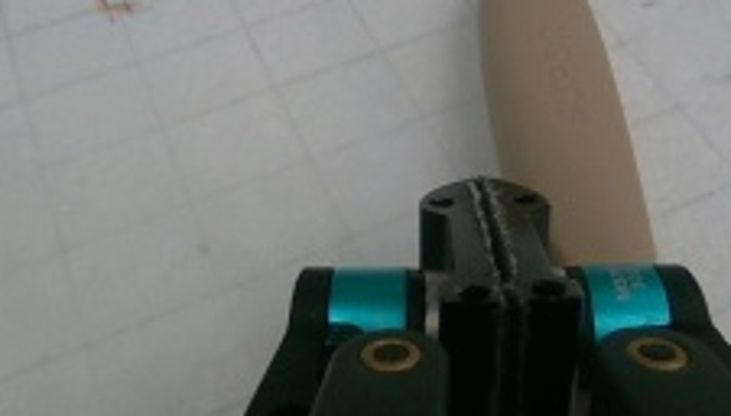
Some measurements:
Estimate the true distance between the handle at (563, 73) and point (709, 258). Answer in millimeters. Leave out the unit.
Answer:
45
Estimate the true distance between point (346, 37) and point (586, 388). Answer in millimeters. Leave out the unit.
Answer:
102
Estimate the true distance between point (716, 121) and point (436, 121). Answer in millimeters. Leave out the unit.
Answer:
56
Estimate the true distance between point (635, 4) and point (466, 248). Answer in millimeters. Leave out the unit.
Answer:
103
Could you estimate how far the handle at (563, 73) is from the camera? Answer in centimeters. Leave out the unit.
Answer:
10.7
